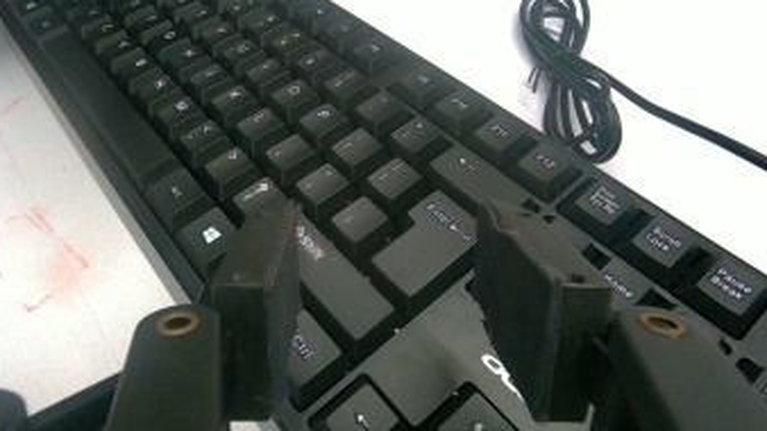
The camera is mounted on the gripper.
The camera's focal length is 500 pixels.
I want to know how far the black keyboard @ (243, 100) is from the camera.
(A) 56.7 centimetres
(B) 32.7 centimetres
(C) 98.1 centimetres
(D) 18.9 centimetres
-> D
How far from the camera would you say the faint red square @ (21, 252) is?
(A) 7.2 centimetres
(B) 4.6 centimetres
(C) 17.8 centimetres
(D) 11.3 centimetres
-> C
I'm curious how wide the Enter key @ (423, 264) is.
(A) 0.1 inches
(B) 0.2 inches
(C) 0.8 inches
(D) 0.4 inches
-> C
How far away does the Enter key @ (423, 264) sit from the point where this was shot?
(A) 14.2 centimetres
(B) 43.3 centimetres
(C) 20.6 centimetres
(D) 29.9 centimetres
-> A
